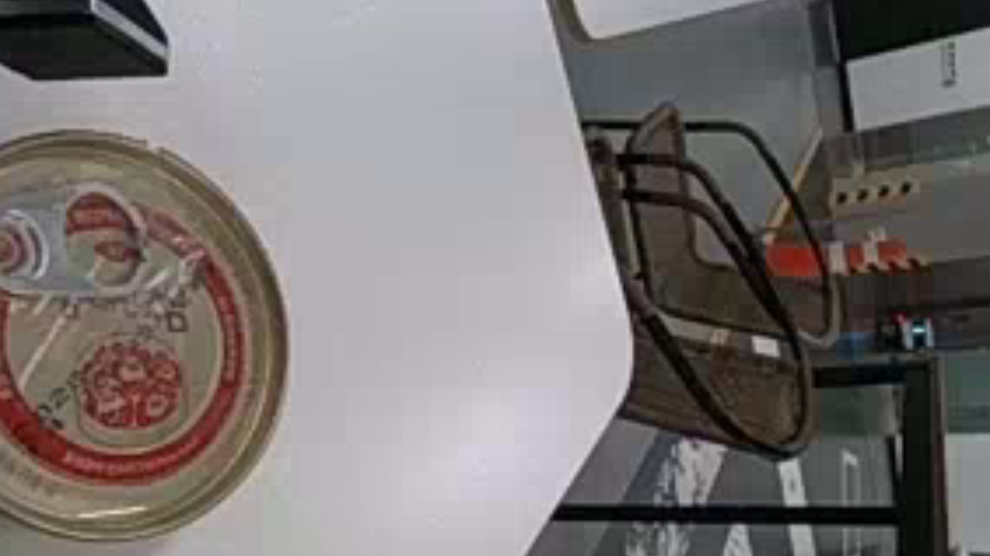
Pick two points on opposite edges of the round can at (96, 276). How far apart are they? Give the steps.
Actual size: about 7.4 cm
Edges: (96, 134), (96, 536)
Size in the image = 536 - 134 = 402 px
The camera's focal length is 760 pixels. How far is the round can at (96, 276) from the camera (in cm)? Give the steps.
Distance from the camera = focal length * actual size / size in the image = 760 * 7.4 / 402 = 14.0 cm
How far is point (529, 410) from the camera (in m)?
0.334
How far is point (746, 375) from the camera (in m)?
1.380
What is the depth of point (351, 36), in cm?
25.1
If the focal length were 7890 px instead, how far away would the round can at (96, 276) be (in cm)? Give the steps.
Distance from the camera = focal length * actual size / size in the image = 7890 * 7.4 / 402 = 145.2 cm
